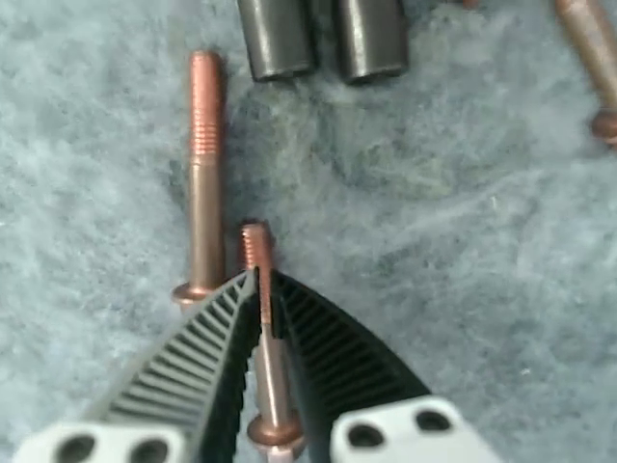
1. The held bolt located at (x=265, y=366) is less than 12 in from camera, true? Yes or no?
Yes
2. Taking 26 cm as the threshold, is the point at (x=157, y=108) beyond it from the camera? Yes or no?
No
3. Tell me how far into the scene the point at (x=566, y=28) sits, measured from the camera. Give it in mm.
It's 115 mm away.
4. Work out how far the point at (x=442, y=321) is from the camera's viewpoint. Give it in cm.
Its depth is about 13.9 cm.
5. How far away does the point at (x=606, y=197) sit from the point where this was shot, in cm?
Roughly 13.0 cm.
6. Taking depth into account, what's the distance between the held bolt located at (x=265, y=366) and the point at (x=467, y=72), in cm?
I get 10.6 cm.
